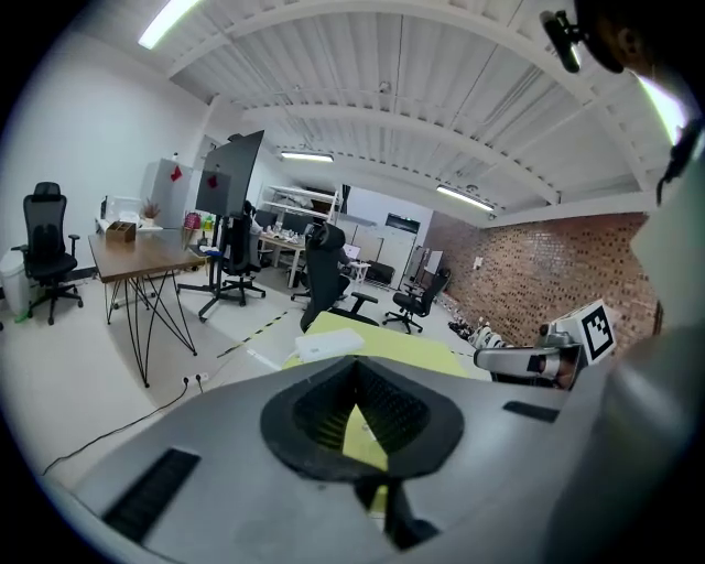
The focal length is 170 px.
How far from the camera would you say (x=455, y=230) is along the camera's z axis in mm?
5231

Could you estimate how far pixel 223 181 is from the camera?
1144mm

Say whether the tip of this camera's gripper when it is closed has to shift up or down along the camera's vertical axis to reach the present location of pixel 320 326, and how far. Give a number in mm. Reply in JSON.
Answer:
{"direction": "down", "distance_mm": 144}

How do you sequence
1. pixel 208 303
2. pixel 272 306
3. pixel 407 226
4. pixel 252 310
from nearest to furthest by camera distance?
pixel 208 303 < pixel 252 310 < pixel 272 306 < pixel 407 226

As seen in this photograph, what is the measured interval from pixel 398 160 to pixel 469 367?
375.3 cm

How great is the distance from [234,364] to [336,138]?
3.71 metres

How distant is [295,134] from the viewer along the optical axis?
273.4 centimetres

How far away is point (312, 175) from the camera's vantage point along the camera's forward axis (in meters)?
3.96

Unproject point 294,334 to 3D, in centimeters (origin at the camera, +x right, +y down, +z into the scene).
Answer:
(-62.0, 63.5, 162.1)

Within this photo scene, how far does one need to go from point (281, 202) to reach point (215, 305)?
360.4cm

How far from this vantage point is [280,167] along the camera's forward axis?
3.85 meters

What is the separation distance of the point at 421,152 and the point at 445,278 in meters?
2.16

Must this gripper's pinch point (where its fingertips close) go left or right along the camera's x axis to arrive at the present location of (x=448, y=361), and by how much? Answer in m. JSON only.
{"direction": "right", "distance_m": 0.372}

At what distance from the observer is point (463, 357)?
2.00 meters

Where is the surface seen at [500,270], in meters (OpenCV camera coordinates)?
(2.898, -0.061, 2.667)

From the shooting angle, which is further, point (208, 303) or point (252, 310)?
point (252, 310)

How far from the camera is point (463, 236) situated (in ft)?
14.95

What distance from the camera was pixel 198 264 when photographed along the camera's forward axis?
2.20 meters

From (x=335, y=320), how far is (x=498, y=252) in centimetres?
385.8

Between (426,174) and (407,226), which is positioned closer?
(426,174)

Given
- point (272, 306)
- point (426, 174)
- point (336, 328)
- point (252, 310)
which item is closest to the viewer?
point (336, 328)

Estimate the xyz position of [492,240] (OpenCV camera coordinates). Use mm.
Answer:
(3171, -752, 3119)

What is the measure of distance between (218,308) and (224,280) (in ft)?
2.71

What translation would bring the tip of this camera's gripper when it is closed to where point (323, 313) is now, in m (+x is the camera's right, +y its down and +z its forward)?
(-0.144, 0.123, 0.605)

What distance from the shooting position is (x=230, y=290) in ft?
6.39

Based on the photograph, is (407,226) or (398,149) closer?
(398,149)

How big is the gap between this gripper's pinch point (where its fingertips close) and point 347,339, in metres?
0.43
